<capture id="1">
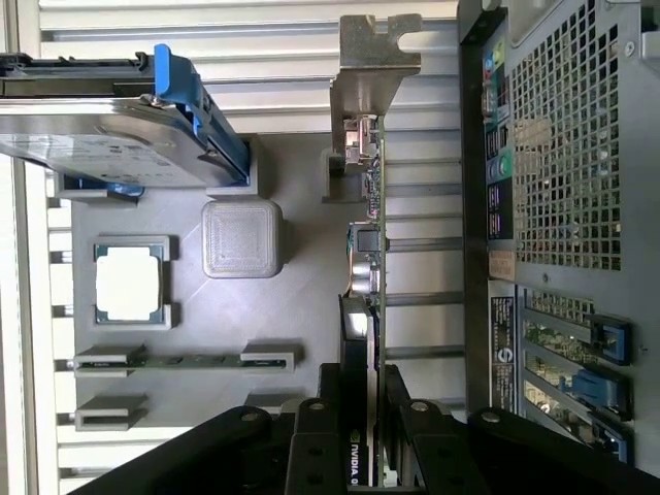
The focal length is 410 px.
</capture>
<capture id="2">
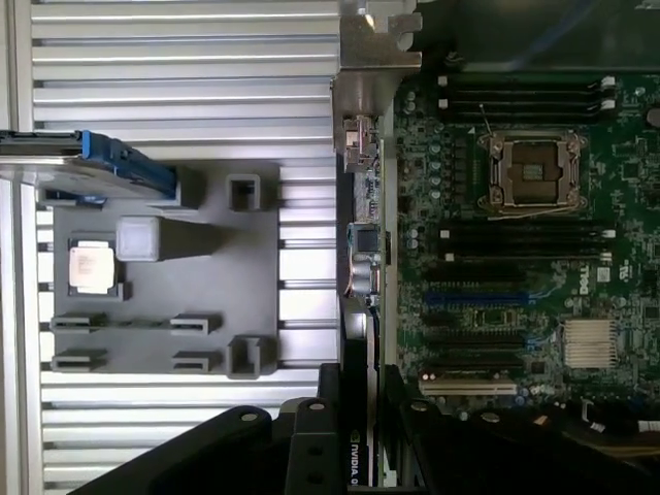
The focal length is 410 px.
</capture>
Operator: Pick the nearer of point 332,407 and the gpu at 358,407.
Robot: Looks like point 332,407.
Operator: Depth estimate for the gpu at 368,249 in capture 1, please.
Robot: Estimated at 16.0 cm.
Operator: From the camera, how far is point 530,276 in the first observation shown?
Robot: Its depth is about 21.9 cm.
